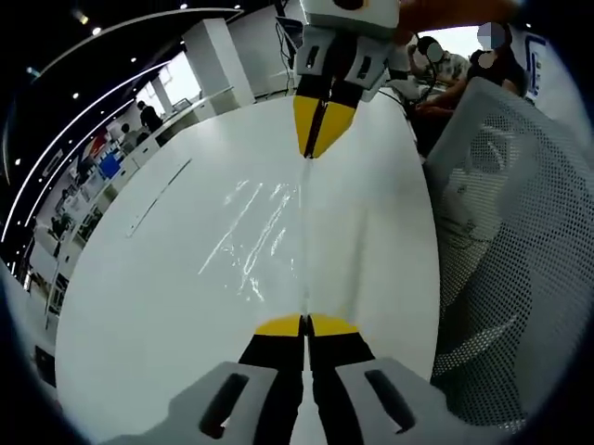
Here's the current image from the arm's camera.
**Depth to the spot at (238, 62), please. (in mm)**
3239 millimetres

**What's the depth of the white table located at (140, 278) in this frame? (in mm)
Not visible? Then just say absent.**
244 millimetres

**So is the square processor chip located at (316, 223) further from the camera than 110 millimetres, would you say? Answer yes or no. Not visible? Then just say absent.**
absent

